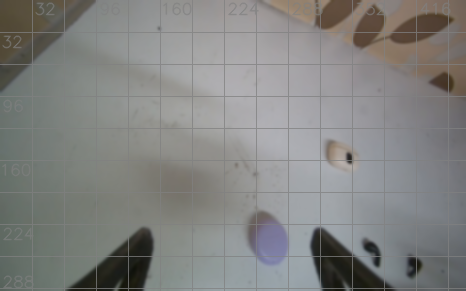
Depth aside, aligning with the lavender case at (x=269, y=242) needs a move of 4.7 centimeters right and 10.2 centimeters down.
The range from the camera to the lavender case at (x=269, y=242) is 20.0 centimeters.
